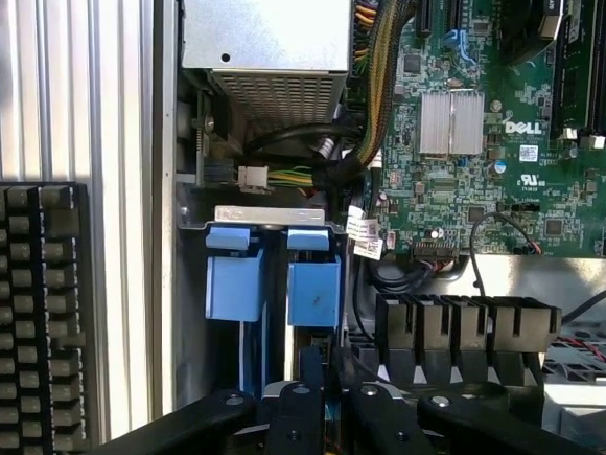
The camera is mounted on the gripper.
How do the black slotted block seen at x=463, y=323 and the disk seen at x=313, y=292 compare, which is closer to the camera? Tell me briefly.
The disk is the nearer one.
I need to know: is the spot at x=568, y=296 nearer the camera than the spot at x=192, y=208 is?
no
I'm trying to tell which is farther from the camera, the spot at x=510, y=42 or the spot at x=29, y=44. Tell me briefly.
That's the spot at x=29, y=44.
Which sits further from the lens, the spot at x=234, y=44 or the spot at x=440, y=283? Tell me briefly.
The spot at x=440, y=283 is further.
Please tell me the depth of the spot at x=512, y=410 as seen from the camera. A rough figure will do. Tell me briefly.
I'd say 23 cm.
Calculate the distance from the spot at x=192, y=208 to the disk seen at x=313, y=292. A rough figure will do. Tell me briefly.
Roughly 6 cm.
